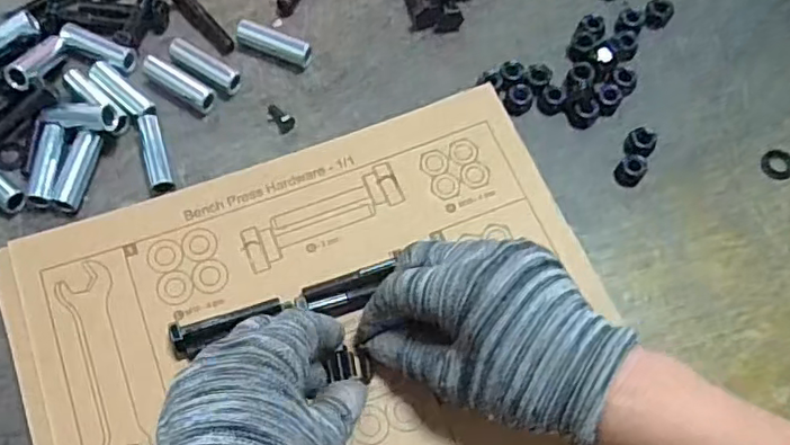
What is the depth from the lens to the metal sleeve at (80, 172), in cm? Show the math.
Edges: (94, 132), (62, 211)
Physical size across the view ≈ 5.1 cm
Apparent size = √((94 − 62)² + (211 − 132)²) = 85 px
Focal length ≈ 660 px
Distance from the camera = focal length × physical size ÷ apparent size = 660 × 5.1 ÷ 85 = 39.6 cm
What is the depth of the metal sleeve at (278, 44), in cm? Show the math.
Edges: (236, 29), (310, 58)
Physical size across the view ≈ 5.2 cm
Apparent size = √((310 − 236)² + (58 − 29)²) = 79 px
Distance from the camera = focal length × physical size ÷ apparent size = 660 × 5.2 ÷ 79 = 43.4 cm
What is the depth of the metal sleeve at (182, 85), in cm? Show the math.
Edges: (142, 62), (212, 106)
Physical size across the view ≈ 5.3 cm
Apparent size = √((212 − 142)² + (106 − 62)²) = 83 px
Distance from the camera = focal length × physical size ÷ apparent size = 660 × 5.3 ÷ 83 = 42.1 cm
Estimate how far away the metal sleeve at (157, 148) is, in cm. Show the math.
Edges: (143, 114), (163, 193)
Physical size across the view ≈ 5.0 cm
Apparent size = √((163 − 143)² + (193 − 114)²) = 81 px
Distance from the camera = focal length × physical size ÷ apparent size = 660 × 5.0 ÷ 81 = 40.7 cm
